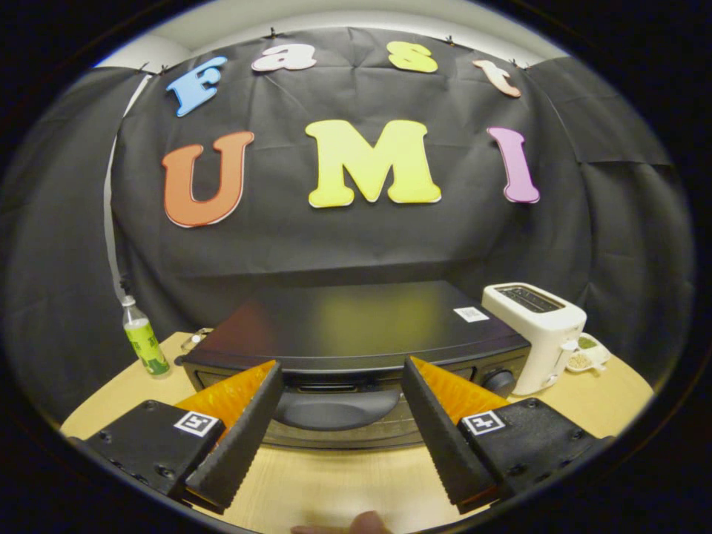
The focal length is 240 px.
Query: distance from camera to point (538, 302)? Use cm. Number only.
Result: 30.6
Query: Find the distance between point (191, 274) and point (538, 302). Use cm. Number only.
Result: 78.3
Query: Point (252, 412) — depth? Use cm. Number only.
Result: 7.9
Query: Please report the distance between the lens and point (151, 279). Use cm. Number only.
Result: 53.0
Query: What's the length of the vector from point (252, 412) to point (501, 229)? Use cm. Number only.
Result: 73.5
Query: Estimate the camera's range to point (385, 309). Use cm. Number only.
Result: 27.4
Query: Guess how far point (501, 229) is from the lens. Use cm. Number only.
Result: 60.1
